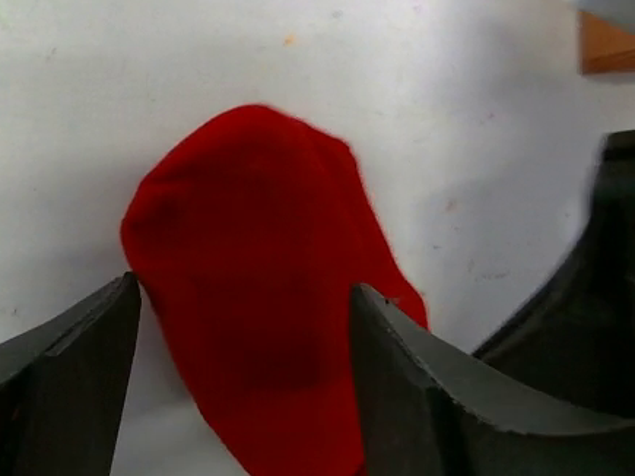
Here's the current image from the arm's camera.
Query: What's the fingertip-to-target distance if the target is the red fabric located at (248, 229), in centimetres? Answer in JSON.
Result: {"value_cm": 3.4}
